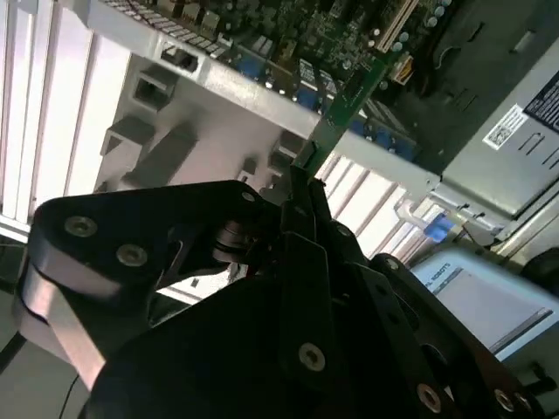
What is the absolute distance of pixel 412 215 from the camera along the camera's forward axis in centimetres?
27.1

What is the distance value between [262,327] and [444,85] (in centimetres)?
26.0

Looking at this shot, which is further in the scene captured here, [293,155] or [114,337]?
[293,155]

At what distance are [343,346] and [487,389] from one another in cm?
3.6

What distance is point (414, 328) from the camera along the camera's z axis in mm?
105

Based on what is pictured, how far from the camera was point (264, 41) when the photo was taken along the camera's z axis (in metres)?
0.287

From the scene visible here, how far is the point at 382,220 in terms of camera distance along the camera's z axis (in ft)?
1.433

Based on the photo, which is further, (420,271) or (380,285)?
(420,271)

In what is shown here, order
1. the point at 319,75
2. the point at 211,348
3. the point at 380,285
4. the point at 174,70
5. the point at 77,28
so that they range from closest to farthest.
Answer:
the point at 211,348
the point at 380,285
the point at 174,70
the point at 319,75
the point at 77,28

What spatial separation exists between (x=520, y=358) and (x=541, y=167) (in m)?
2.147

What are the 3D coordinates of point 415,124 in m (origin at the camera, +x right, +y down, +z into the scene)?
(0.111, -0.067, 0.279)

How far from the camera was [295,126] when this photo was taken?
204 millimetres

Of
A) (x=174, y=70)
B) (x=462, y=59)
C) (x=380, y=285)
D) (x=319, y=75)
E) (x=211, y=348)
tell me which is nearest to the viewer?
(x=211, y=348)

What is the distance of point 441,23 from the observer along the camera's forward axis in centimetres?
30.0

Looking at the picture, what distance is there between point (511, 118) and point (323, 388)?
0.681 ft

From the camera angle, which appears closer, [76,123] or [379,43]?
[379,43]

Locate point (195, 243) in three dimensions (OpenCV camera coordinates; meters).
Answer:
(-0.025, 0.011, 0.106)

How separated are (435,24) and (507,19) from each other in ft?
0.266

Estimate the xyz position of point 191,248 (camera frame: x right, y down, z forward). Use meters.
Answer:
(-0.026, 0.012, 0.104)

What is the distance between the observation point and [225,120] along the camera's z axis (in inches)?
14.65

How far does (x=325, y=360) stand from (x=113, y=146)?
0.373 meters

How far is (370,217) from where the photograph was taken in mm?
435

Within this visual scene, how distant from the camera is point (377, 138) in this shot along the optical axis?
0.235 metres
